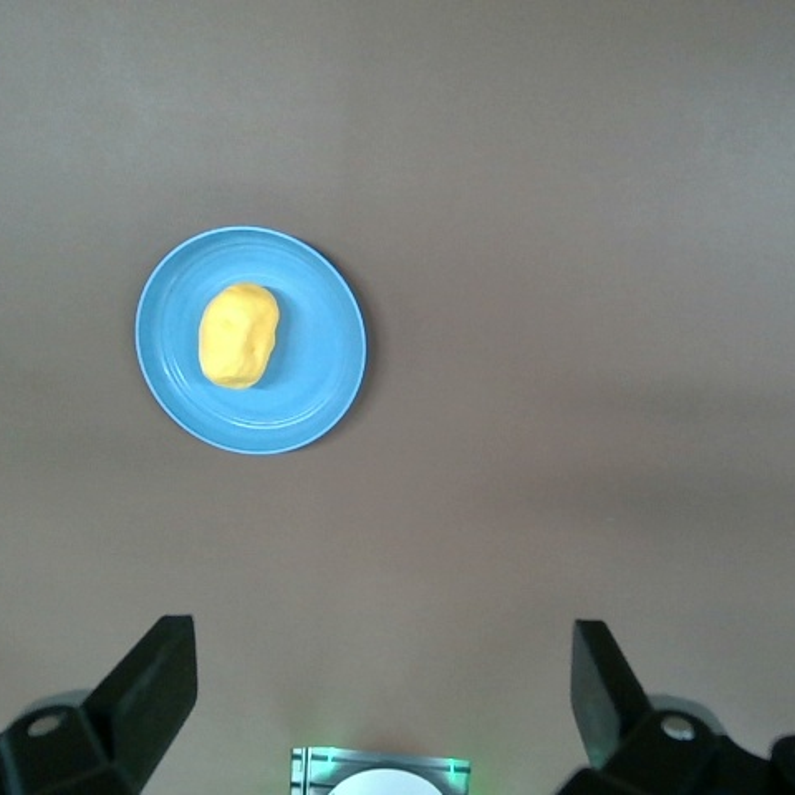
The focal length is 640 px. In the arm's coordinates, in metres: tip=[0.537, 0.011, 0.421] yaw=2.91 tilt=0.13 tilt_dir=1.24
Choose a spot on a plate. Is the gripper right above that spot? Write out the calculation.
Plate: pixel (305, 390)
Going straight down, the gripper lands at: (422, 351)
Error right in the picture ≈ -0.105 m
Error up in the picture ≈ -0.032 m
Picture right, in the arm's axes = (cos(yaw), sin(yaw)) = (cos(2.91), sin(2.91)) = (-0.973, 0.230)
Picture up, in the arm's axes = (-sin(yaw), cos(yaw)) = (-0.230, -0.973)
Move = error right · picture right + error up · picture up = -0.105 · (-0.973, 0.230) + (-0.032) · (-0.230, -0.973) = (0.110, 0.007) m
Goal = tip + move = (0.537, 0.011) + (0.110, 0.007) = (0.647, 0.018) m
Length of the move = √(0.110² + 0.007²) = 0.110 m
Lined up (within 0.02 m)? 0.110 ≥ 0.02, so no
